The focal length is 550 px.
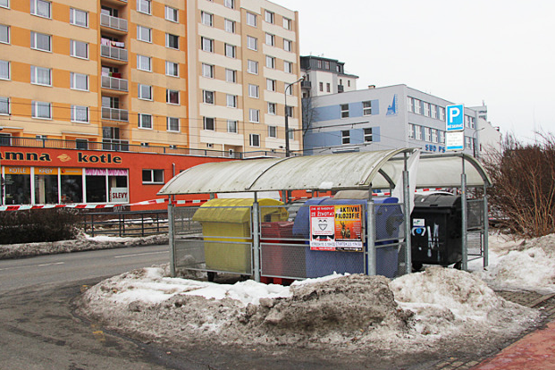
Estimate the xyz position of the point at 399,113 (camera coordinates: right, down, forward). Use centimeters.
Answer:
(1433, -848, 6428)

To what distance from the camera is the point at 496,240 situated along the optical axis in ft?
51.0

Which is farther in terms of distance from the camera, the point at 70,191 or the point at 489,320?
the point at 70,191

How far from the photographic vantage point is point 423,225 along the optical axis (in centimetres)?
1019

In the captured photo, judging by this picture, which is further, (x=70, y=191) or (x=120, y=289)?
(x=70, y=191)

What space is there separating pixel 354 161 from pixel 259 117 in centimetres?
4761

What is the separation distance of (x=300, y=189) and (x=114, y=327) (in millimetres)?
3206

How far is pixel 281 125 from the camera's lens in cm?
5750

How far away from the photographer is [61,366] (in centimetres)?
552

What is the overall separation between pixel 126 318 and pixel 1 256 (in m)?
11.7

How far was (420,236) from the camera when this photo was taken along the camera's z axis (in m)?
10.2

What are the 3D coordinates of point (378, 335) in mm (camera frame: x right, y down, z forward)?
(1121, 1672, 5990)

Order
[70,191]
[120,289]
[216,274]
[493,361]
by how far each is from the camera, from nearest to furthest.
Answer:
[493,361]
[120,289]
[216,274]
[70,191]

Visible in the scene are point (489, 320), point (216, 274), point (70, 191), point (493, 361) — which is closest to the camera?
point (493, 361)

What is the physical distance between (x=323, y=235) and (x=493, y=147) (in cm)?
1215

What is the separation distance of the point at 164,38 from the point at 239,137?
36.7 feet

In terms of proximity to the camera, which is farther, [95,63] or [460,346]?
[95,63]

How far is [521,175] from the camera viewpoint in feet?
48.9

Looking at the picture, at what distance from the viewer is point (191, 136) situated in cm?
4888

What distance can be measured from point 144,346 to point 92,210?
17843mm

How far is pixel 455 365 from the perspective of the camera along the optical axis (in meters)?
5.11

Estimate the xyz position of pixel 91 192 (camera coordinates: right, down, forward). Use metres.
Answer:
(-12.92, 0.55, 39.07)

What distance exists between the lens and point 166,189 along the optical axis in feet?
32.9
